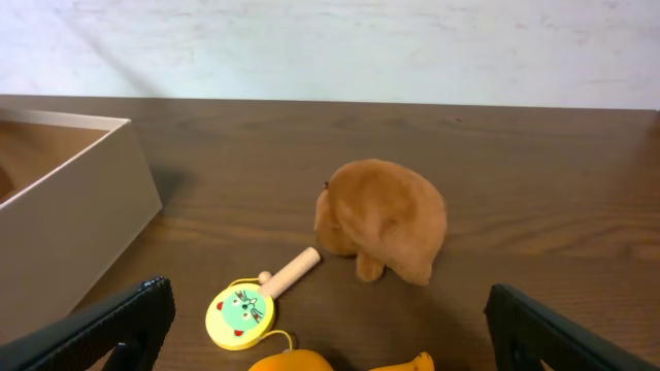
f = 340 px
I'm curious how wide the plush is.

To grasp the plush, the gripper must open about 10 centimeters.

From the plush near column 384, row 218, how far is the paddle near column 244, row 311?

distance from the plush to the paddle is roughly 12 centimeters

